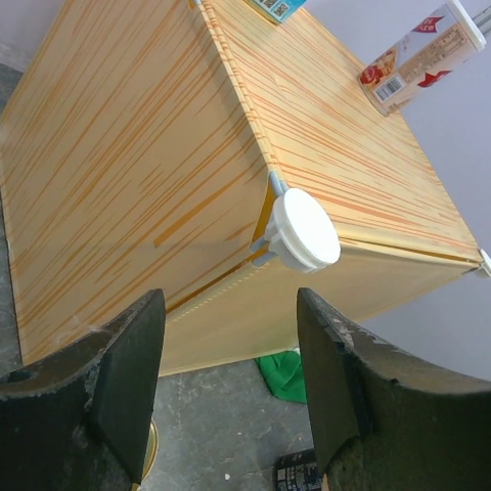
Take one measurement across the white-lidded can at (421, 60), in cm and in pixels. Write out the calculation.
Actual span ≈ 6.2 cm
Opposite edges: (404, 36), (436, 81)
Span in pixels = √((436 - 404)² + (81 - 36)²) = 55 px
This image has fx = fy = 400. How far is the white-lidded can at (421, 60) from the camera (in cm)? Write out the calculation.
Distance from the camera = focal length · actual span / span in pixels = 400 · 6.2 / 55 = 45.1 cm
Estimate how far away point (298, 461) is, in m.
0.49
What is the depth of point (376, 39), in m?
0.72
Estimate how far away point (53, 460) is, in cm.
6.0
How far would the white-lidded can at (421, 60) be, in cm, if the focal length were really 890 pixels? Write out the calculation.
Distance from the camera = focal length · actual span / span in pixels = 890 · 6.2 / 55 = 100.3 cm
